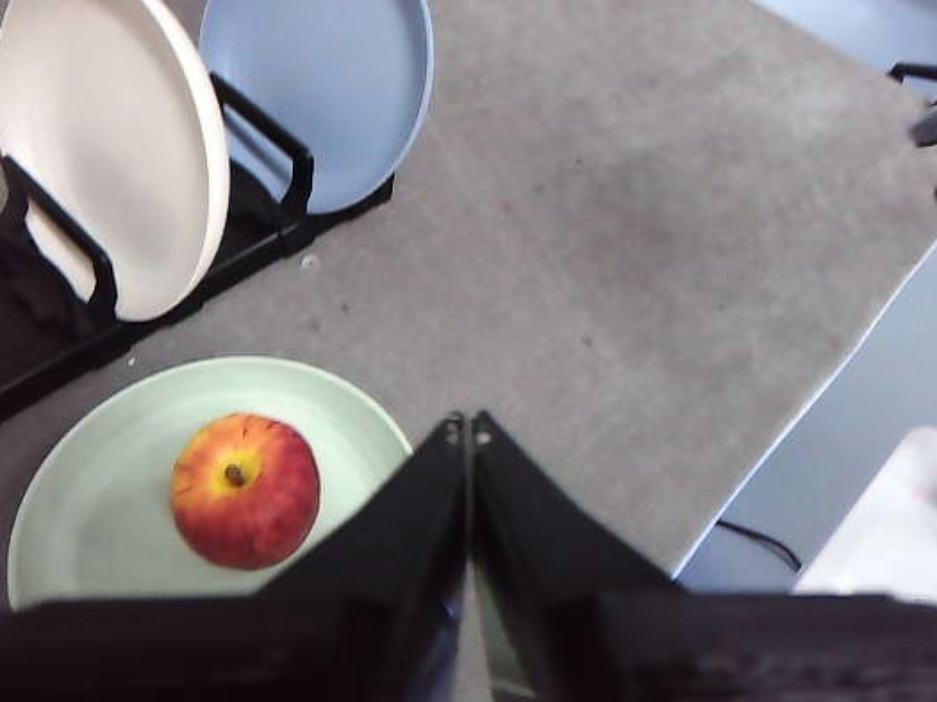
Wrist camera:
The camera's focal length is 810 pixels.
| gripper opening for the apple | 6.6 centimetres |
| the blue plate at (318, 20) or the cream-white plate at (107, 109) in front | the cream-white plate |
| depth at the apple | 37.0 centimetres |
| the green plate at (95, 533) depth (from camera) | 41.8 centimetres |
